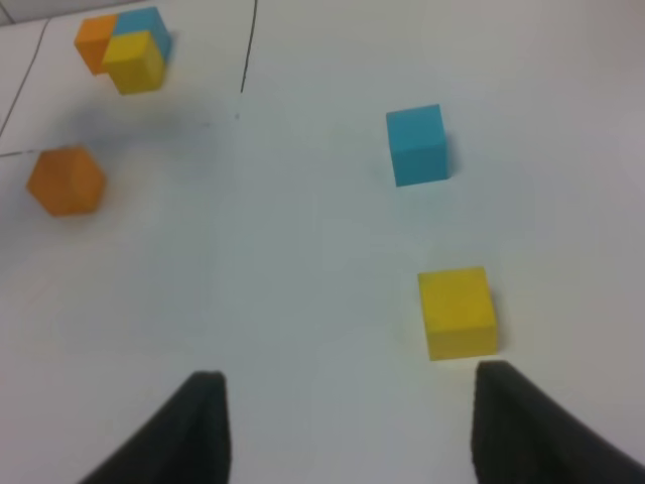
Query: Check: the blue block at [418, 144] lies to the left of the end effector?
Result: No.
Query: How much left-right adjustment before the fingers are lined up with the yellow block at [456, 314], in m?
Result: Around 0.075 m right.
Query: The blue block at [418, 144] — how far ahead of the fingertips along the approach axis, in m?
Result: 0.326 m more.
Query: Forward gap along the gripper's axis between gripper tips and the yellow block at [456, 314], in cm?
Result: Roughly 21.3 cm.
